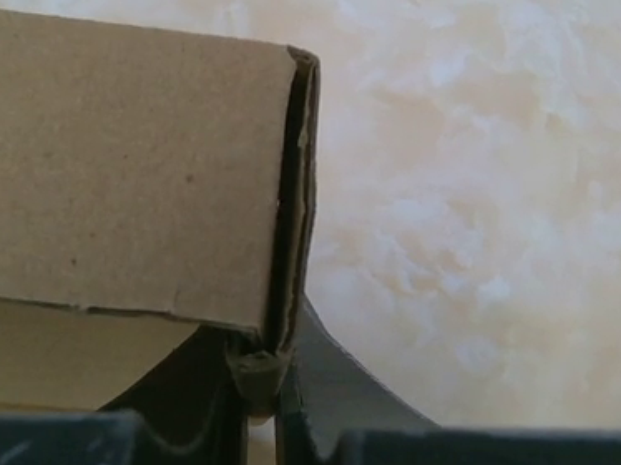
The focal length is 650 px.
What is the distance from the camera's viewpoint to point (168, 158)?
0.071 meters

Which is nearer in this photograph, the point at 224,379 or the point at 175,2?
the point at 224,379

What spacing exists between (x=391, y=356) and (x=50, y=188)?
0.148 metres

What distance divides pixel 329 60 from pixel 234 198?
0.562 feet

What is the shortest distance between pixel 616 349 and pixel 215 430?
181mm

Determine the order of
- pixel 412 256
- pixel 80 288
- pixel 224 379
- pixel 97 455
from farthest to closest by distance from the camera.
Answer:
1. pixel 412 256
2. pixel 224 379
3. pixel 80 288
4. pixel 97 455

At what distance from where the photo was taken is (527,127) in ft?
0.773

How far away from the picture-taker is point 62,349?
180 mm

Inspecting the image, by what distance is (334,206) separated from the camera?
214 mm

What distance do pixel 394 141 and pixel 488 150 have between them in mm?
34

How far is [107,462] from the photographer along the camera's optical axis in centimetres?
3.2

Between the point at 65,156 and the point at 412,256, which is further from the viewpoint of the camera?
the point at 412,256

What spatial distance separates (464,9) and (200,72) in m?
0.200

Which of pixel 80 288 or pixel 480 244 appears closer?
pixel 80 288

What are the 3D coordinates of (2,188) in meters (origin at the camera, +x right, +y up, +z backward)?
(-0.033, 0.005, -0.069)

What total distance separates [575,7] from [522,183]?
84 millimetres

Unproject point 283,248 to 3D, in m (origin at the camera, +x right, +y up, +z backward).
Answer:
(-0.003, -0.002, -0.073)

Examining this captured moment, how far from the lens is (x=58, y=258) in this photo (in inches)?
2.67

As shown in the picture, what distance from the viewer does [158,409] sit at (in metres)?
0.078

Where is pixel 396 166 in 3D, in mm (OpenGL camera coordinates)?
(29, 22, -222)

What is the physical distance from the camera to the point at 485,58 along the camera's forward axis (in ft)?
0.796

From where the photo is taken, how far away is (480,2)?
0.251 m

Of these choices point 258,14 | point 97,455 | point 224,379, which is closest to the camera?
point 97,455
